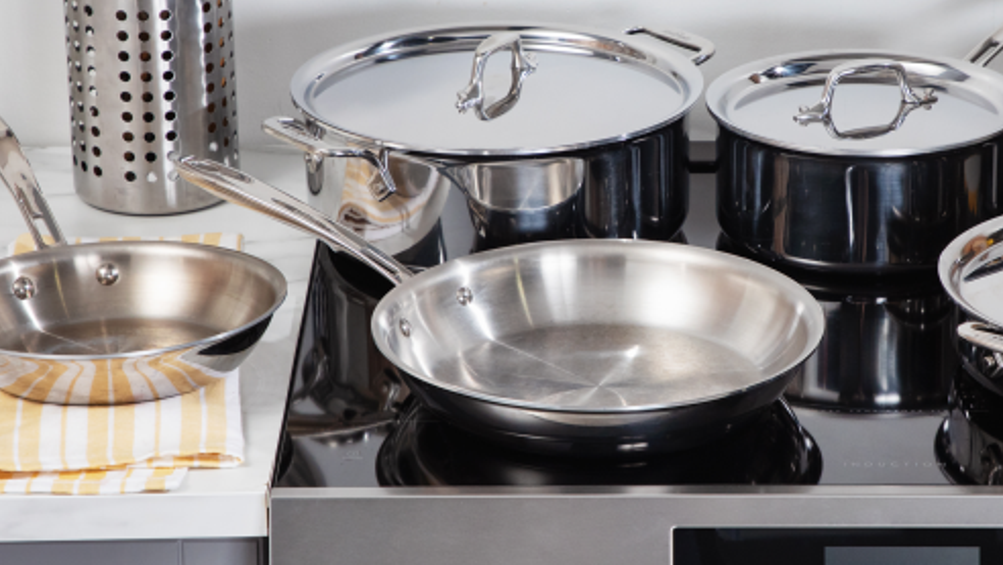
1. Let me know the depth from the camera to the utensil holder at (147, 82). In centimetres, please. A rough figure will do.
Around 160 centimetres
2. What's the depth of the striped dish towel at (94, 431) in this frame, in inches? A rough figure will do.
Around 52 inches
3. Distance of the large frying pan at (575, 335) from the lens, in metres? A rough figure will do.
Around 1.43 metres
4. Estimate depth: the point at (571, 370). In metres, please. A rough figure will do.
Around 1.40 metres
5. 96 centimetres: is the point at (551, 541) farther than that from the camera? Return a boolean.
True
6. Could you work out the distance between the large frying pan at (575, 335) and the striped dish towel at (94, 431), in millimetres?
Around 295 millimetres
